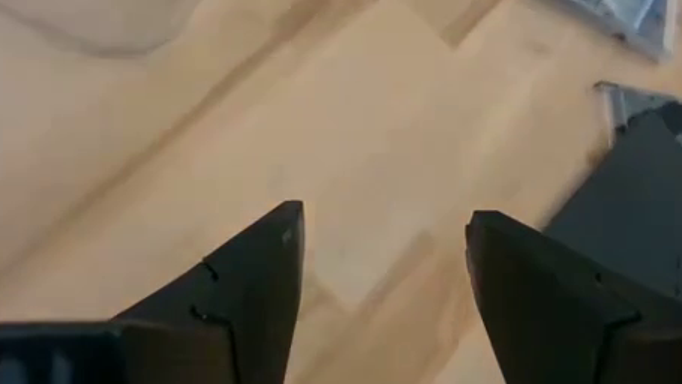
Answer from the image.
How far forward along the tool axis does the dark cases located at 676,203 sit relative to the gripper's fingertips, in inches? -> The dark cases located at 676,203: 5.8 inches.
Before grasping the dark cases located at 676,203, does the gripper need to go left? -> No
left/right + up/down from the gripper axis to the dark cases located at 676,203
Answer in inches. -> Shift 7.0 inches to the right and 2.8 inches down.
